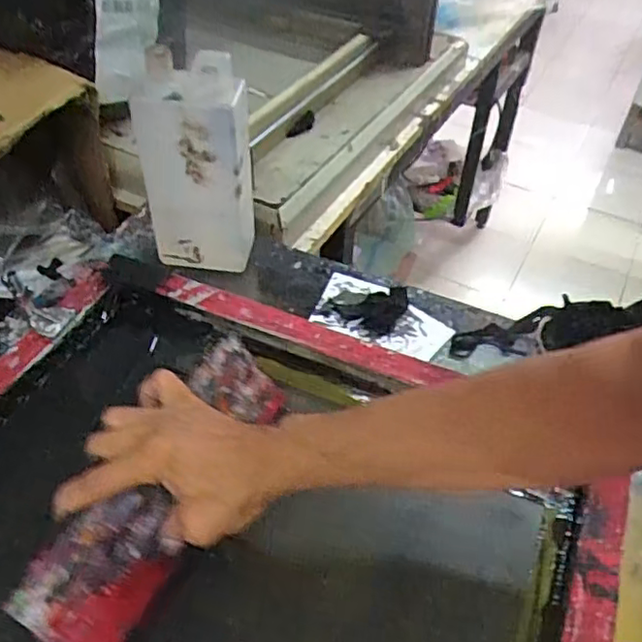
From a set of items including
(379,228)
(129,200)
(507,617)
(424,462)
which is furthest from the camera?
(379,228)

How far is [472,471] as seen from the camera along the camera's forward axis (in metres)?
0.379

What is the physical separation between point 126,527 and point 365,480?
16.5 cm

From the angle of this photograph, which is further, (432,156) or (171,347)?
(432,156)

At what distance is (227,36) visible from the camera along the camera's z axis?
3.330 feet

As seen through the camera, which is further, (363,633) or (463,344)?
(463,344)

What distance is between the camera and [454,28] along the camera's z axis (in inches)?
49.67

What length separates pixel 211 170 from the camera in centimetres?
56.5

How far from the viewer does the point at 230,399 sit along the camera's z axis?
1.605ft

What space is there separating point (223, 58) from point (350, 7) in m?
0.514

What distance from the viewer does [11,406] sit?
0.503 meters

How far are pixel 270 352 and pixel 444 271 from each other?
1.391m

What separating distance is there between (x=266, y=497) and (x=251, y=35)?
0.849 metres

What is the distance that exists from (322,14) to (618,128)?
192.0 cm

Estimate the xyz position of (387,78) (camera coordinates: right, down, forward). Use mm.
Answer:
(104, -381, 970)

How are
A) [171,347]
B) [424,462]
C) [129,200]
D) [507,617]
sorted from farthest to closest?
[129,200]
[171,347]
[507,617]
[424,462]

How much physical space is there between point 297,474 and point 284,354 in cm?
18.3

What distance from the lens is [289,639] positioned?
1.376 feet

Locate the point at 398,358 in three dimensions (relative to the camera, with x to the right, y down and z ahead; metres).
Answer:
(0.067, 0.032, 0.534)

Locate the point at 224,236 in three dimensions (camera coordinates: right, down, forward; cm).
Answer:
(-9.7, -8.6, 62.4)

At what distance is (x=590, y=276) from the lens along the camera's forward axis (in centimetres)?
186.4

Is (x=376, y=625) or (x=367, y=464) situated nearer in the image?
(x=367, y=464)

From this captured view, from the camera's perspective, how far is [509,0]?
1265 millimetres
